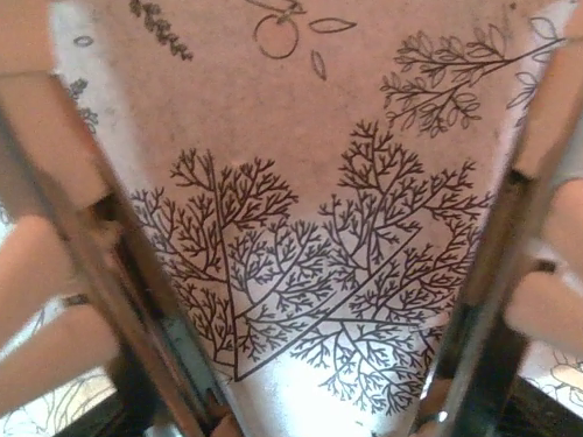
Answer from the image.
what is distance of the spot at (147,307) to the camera 7 cm.
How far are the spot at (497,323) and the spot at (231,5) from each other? 7 cm.
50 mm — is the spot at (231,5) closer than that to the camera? No.
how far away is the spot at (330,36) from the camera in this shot 8 cm.
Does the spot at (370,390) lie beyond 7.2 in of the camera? No.
